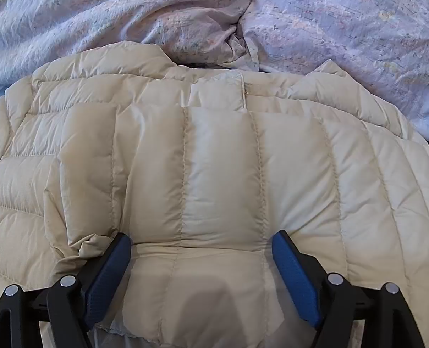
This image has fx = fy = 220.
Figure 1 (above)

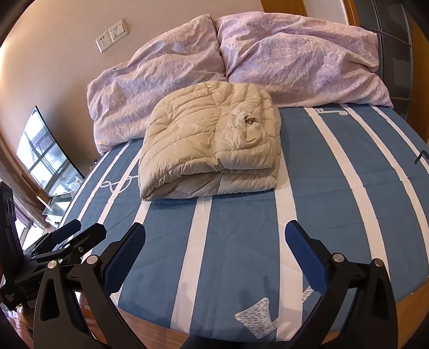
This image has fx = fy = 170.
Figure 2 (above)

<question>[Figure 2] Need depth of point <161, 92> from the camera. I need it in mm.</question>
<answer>488 mm.</answer>
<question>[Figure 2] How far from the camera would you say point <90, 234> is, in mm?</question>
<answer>120 mm.</answer>
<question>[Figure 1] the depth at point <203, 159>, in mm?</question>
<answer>127 mm.</answer>
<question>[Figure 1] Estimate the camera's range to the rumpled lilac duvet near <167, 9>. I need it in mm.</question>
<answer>180 mm.</answer>
